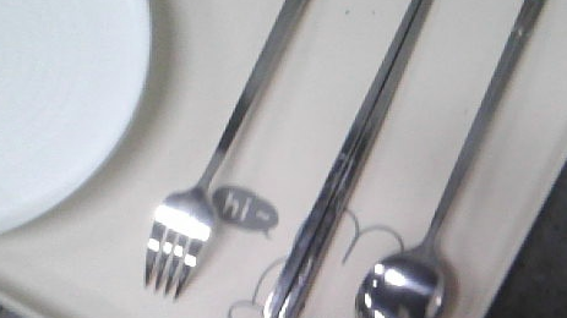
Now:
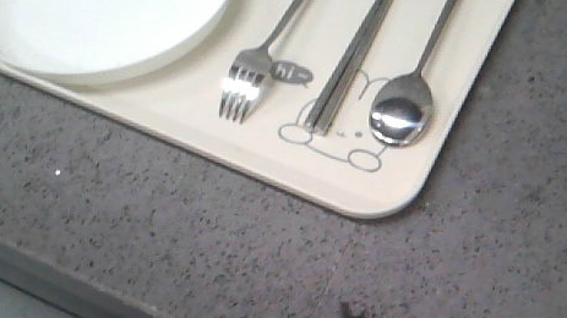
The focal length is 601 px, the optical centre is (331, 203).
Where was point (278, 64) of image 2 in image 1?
[228, 192]
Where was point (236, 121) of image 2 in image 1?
[170, 295]
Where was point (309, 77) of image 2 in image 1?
[272, 219]
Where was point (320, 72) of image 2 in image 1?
[287, 211]
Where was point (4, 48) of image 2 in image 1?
out of view
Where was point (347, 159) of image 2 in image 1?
out of view
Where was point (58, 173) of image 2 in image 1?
out of view
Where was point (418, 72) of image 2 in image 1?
[431, 241]
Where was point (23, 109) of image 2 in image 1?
out of view
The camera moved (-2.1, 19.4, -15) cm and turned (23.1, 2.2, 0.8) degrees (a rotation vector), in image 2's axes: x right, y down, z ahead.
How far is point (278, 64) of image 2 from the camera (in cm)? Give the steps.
Same point in image 1: (228, 192)
Lens distortion: small
With the camera's turn undone = (228, 192) rotated by (-23.1, -2.2, -0.8) degrees = (196, 449)
Parallax in y = 449 - 64 = 385 px
Pixels from centre = 449 - 203 = 246 px
Depth = (focal length * move down - pixels from centre * move ahead) / parallax = (601 * 19.4 - 246 * (-15)) / 385 = (11659.4 - (-3690)) / 385 = 15349.4 / 385 = 39.9 cm
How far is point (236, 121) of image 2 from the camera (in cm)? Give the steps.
Same point in image 1: (170, 295)
Lens distortion: small
With the camera's turn undone = (170, 295) rotated by (-23.1, -2.2, -0.8) degrees = (119, 582)
Parallax in y = 582 - 121 = 461 px
Pixels from centre = 582 - 203 = 379 px
Depth = (focal length * move down - pixels from centre * move ahead) / parallax = (601 * 19.4 - 379 * (-15)) / 461 = (11659.4 - (-5685)) / 461 = 17344.4 / 461 = 37.6 cm
